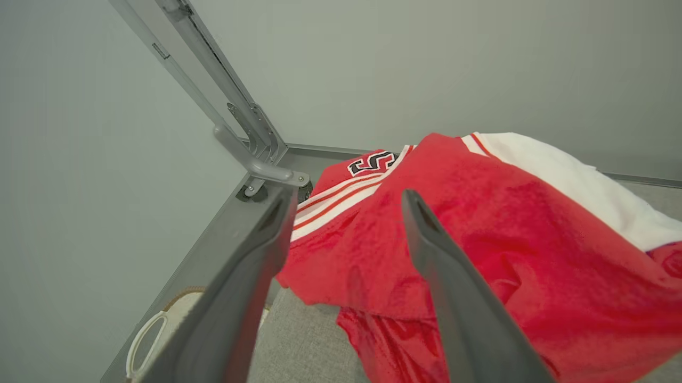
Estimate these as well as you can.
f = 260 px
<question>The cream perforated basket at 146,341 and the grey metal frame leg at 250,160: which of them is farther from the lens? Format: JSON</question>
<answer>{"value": "grey metal frame leg"}</answer>
